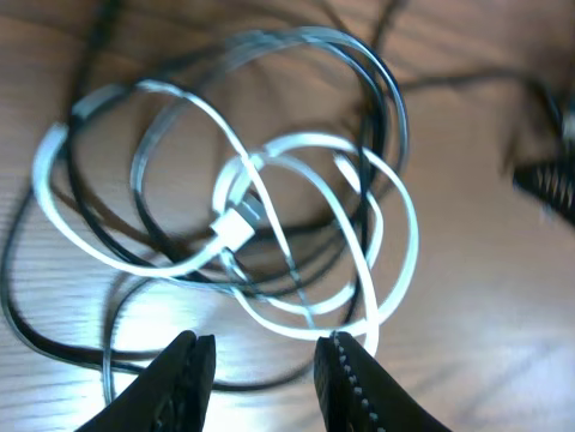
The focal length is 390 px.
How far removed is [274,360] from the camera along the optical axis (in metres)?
0.219

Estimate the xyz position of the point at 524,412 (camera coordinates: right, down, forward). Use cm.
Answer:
(19.6, 16.3, 33.1)

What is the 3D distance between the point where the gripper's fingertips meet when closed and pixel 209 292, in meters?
0.105

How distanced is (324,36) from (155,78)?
0.087m

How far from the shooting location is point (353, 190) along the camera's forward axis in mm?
220

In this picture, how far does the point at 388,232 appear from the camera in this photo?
236 millimetres

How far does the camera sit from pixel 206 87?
17.6 centimetres

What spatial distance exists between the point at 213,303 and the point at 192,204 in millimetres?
52

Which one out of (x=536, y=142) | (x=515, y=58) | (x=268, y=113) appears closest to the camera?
(x=268, y=113)

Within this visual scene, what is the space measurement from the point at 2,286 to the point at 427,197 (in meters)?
0.226

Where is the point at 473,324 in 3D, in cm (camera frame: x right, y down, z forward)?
(13.3, 7.8, 28.4)

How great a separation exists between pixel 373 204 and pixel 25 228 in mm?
173

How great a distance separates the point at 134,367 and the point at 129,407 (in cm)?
14.3

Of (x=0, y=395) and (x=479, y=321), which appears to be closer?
(x=0, y=395)

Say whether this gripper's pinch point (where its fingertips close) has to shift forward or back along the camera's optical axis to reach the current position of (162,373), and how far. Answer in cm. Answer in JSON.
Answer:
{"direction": "back", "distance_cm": 2.5}

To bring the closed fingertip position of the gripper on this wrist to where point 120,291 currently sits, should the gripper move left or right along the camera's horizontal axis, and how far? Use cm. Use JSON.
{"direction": "left", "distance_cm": 7.1}

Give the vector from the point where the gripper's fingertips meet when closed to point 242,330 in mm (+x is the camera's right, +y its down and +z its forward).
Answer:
(-18, 27, 112)

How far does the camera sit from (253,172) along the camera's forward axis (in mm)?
192

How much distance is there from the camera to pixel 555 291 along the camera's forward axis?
0.318 m

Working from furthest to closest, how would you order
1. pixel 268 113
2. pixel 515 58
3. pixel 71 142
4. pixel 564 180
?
pixel 515 58, pixel 564 180, pixel 268 113, pixel 71 142

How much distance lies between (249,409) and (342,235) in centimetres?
11.1

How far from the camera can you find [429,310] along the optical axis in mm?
263

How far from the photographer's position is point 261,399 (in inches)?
8.66

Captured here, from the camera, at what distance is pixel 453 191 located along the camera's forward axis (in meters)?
0.252

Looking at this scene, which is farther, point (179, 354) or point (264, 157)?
point (264, 157)

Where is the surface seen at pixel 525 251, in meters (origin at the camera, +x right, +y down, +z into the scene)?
(0.174, 0.026, 0.293)

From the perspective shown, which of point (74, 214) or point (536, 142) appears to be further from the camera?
point (536, 142)
